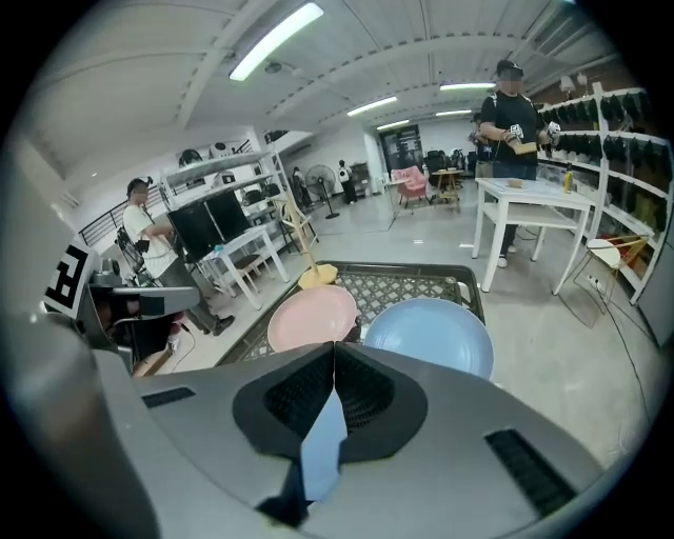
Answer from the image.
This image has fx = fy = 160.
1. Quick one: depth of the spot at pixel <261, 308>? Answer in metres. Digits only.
1.65
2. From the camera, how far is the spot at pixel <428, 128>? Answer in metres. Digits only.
3.93
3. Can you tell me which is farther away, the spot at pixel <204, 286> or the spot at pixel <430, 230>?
spot at pixel <204, 286>
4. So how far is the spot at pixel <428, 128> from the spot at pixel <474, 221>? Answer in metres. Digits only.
4.55
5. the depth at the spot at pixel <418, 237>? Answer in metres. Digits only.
2.03
